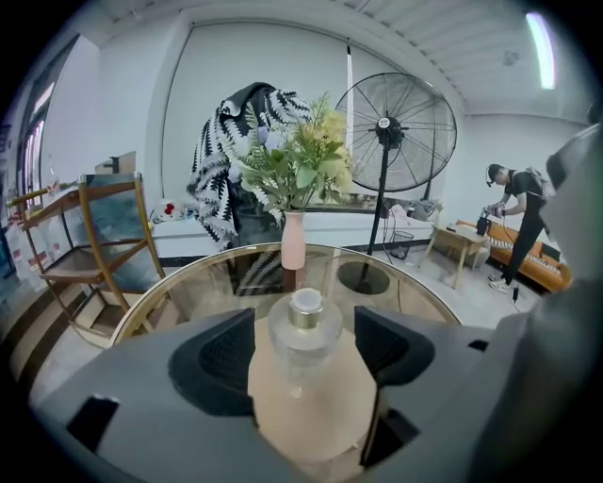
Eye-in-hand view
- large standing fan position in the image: (390, 131)
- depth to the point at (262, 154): 20.9 cm
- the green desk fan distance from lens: green desk fan not found
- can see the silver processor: N
